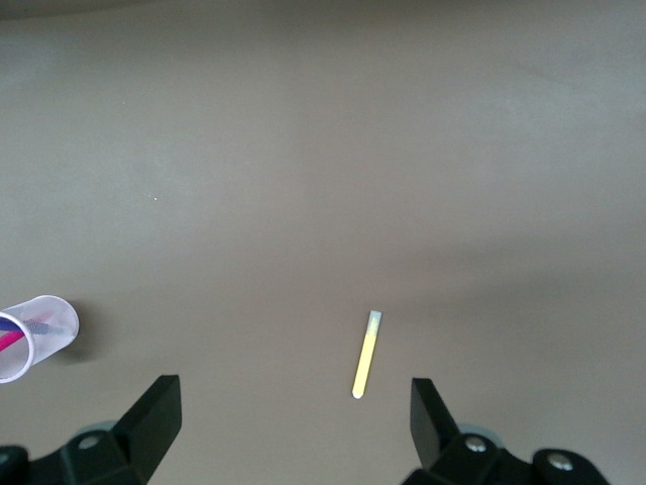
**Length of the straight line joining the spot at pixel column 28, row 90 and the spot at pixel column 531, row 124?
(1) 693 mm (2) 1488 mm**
1

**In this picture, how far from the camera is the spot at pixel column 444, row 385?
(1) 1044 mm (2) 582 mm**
2

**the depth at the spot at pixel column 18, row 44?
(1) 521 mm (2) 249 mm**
1

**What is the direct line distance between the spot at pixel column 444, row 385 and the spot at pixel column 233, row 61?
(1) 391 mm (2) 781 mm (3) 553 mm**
3

